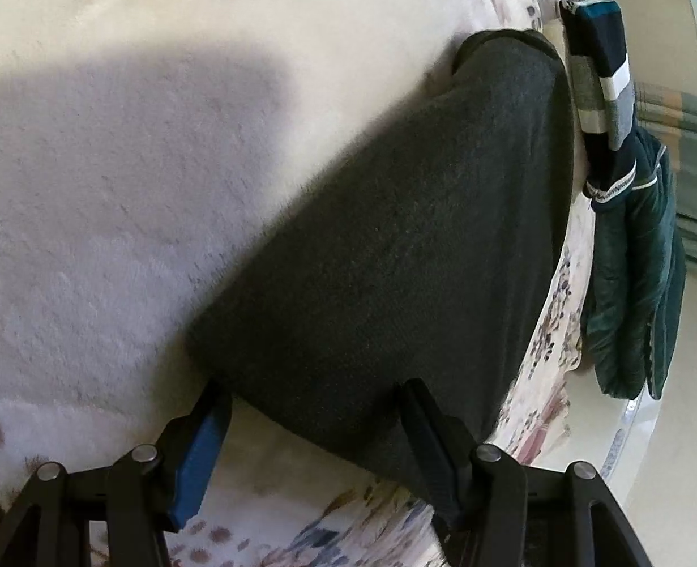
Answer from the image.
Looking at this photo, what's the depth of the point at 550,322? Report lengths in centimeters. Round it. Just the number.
51
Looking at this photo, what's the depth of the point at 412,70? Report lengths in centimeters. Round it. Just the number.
13
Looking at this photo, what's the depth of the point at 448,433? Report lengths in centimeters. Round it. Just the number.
9
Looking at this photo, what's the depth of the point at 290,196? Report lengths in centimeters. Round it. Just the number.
11
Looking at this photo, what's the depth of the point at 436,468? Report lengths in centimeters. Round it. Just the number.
8
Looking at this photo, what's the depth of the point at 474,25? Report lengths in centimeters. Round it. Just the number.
16
